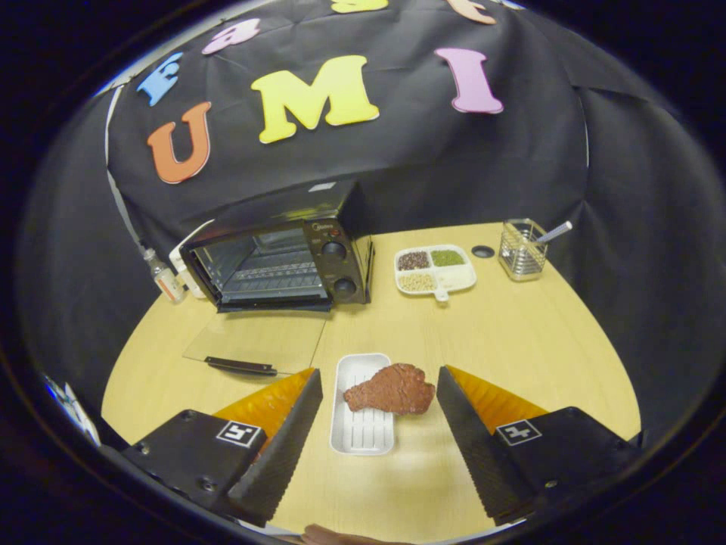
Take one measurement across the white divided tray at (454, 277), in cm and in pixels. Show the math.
Actual span ~ 15.7 cm
Opposite edges: (396, 278), (473, 269)
Span in pixels = sqrt((473 - 396)**2 + (278 - 269)**2) = 78 px
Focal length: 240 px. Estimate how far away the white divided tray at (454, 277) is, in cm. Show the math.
Depth = focal length * actual span / span in pixels = 240 * 15.7 / 78 = 48.3 cm
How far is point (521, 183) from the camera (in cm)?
65.4
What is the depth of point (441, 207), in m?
0.72
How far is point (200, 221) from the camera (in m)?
0.67
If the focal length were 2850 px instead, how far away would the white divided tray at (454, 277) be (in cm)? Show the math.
Depth = focal length * actual span / span in pixels = 2850 * 15.7 / 78 = 573.7 cm
